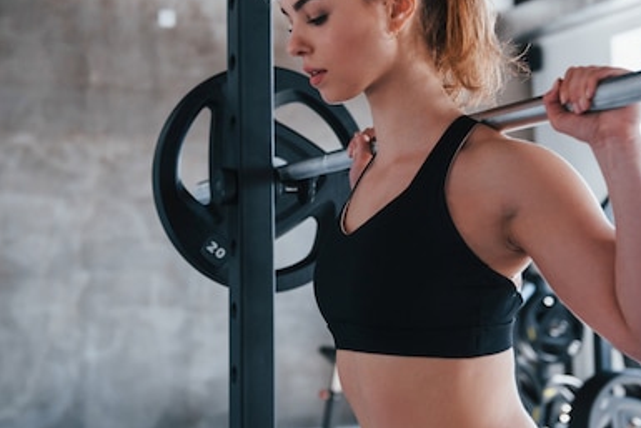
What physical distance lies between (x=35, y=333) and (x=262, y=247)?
5685 millimetres

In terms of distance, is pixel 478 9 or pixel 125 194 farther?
pixel 125 194

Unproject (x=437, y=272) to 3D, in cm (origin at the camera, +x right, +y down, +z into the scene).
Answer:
(13, 6, 121)

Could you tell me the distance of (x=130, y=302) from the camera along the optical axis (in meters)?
7.10

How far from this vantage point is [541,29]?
776cm

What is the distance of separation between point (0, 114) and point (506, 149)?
19.9ft

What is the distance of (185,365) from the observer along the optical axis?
7.21 m

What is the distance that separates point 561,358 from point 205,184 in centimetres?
459

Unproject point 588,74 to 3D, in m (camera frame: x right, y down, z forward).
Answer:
(0.24, -0.13, 0.97)

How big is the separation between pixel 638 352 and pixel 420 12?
55 cm

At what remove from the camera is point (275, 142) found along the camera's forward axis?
177 cm

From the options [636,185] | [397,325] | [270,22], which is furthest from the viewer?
[270,22]

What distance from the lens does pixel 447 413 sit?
1238 mm

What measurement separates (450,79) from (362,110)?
6244 mm

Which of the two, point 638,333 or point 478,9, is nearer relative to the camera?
point 638,333

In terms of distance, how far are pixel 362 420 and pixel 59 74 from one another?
19.6 ft

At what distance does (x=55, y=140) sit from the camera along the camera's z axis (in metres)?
6.96

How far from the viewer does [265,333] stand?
1501mm

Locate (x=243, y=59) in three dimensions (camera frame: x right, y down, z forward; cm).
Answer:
(-11, -21, 150)

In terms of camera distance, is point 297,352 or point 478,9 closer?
point 478,9

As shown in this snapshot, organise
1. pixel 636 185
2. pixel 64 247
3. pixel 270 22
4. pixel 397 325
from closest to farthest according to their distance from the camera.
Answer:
pixel 636 185
pixel 397 325
pixel 270 22
pixel 64 247

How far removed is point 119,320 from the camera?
7.07 metres

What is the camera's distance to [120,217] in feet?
23.3
